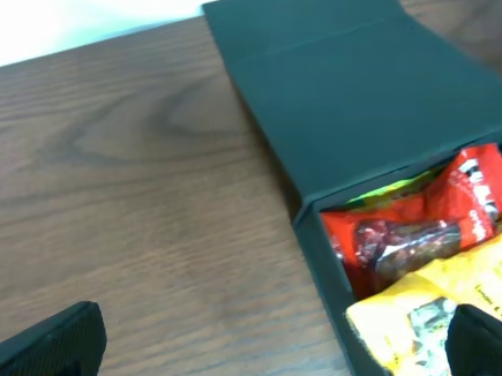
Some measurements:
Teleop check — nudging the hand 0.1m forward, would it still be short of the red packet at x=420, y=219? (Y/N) Y
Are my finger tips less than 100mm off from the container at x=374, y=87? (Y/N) N
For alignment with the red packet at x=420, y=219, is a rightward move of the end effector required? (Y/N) Y
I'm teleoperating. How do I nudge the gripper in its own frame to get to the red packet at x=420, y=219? 0.112m right / 0.072m down / 0.174m forward
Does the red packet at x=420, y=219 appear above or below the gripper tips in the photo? above
